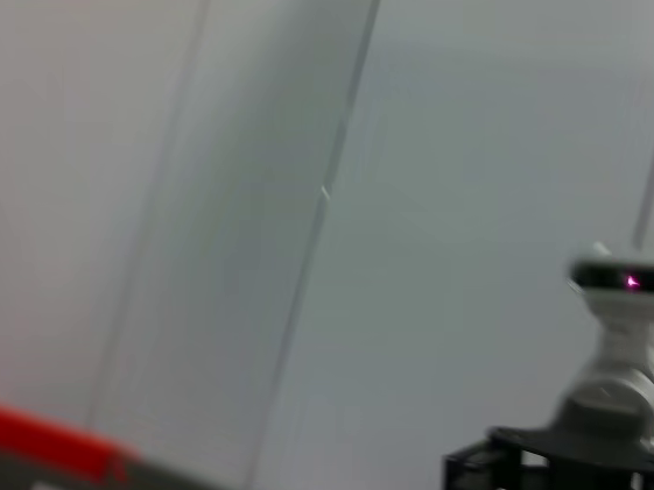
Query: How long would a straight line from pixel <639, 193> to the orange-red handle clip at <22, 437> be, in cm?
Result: The distance from pixel <639, 193> to the orange-red handle clip at <22, 437> is 71.3 cm.
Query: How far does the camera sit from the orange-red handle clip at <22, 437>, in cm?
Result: From the viewpoint of this photo, the orange-red handle clip at <22, 437> is 43.6 cm away.
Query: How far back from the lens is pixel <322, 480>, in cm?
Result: Pixel <322, 480> has a depth from the camera of 92.4 cm.
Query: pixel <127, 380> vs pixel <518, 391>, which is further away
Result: Between pixel <518, 391> and pixel <127, 380>, the one that lies farther from the camera is pixel <518, 391>.
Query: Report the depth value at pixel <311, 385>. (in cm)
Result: Measured from the camera, pixel <311, 385> is 94.1 cm away.
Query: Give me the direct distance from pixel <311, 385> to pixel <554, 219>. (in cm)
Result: The distance separating pixel <311, 385> and pixel <554, 219> is roughly 37.3 cm.
